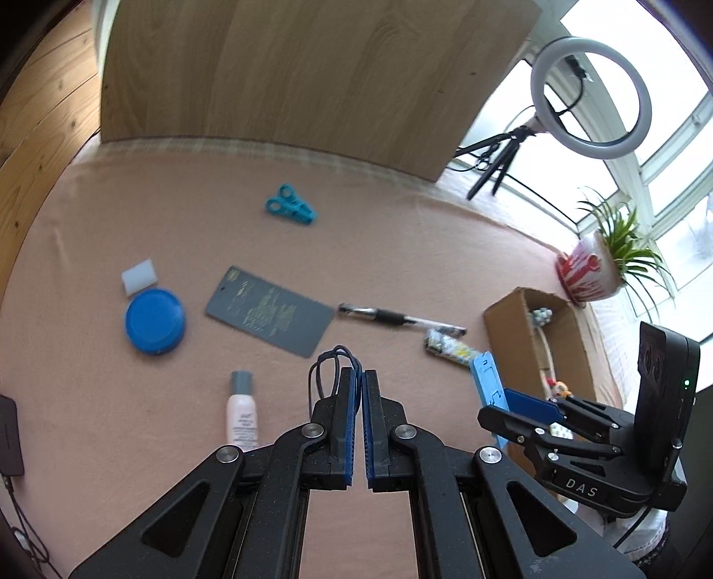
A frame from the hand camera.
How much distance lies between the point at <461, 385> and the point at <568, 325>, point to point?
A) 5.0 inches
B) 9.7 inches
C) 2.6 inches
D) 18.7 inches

B)

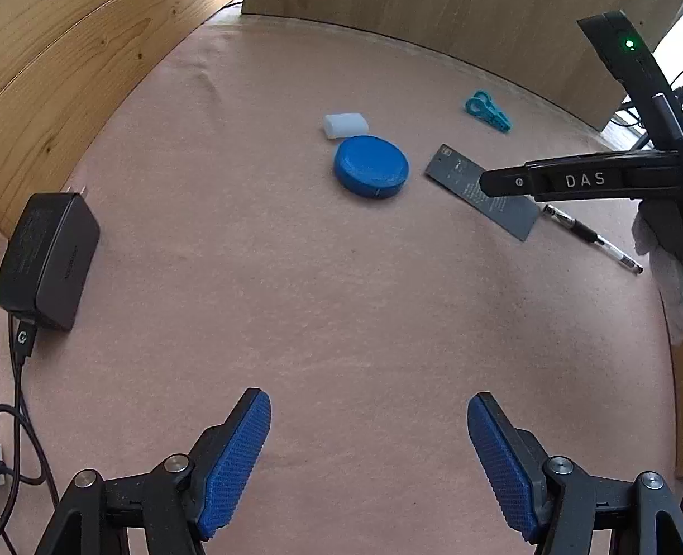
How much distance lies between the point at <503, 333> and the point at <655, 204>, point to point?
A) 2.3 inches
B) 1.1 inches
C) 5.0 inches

C)

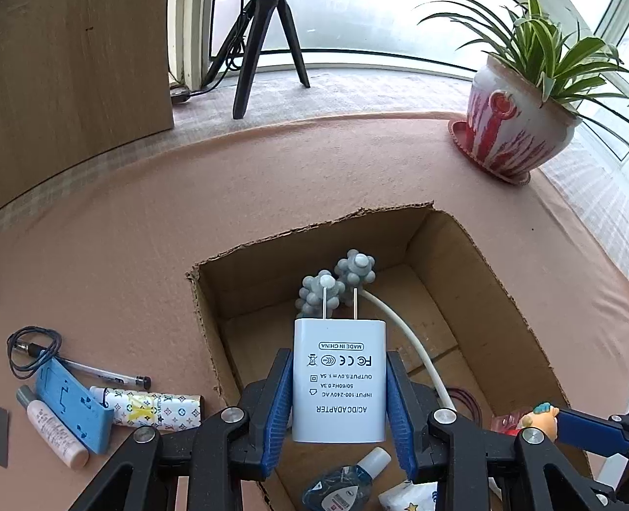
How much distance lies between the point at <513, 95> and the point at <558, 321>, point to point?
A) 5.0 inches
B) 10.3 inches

B)

